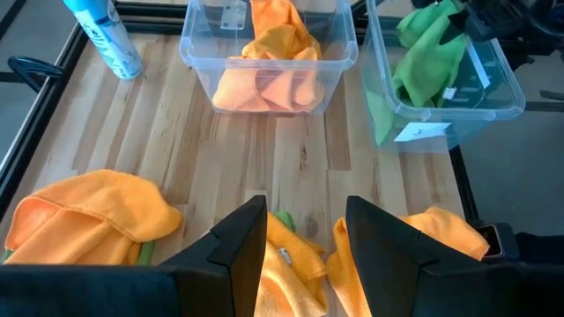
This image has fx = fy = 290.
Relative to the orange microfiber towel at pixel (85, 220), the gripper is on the right.
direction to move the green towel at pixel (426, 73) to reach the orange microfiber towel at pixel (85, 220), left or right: left
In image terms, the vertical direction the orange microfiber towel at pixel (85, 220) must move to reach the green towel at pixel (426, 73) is up.
